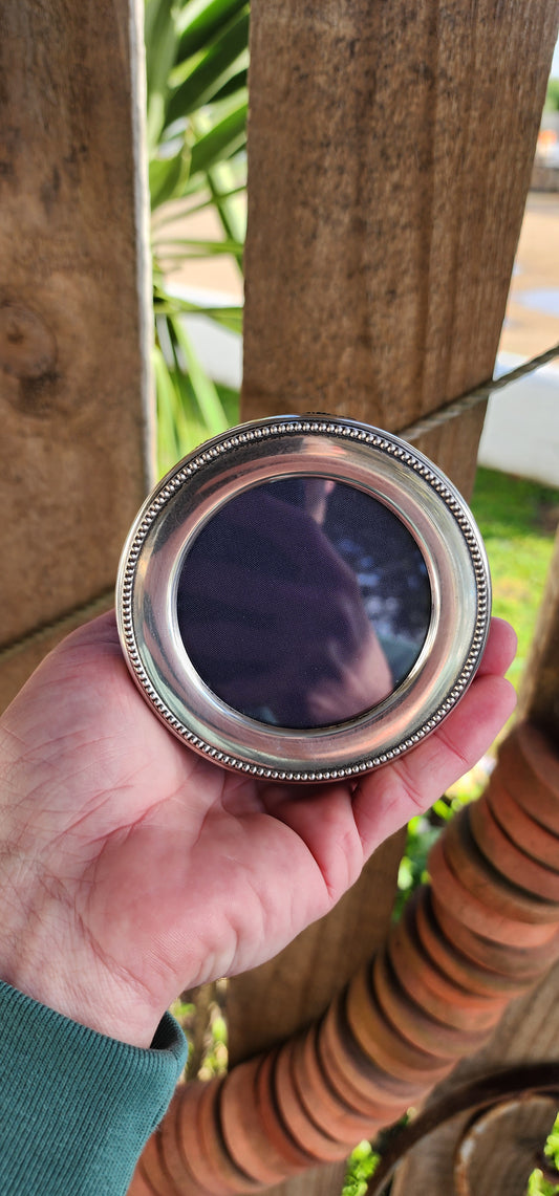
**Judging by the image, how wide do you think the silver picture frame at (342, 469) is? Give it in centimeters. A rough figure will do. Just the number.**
10

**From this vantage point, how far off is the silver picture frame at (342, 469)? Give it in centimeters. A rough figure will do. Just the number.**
26

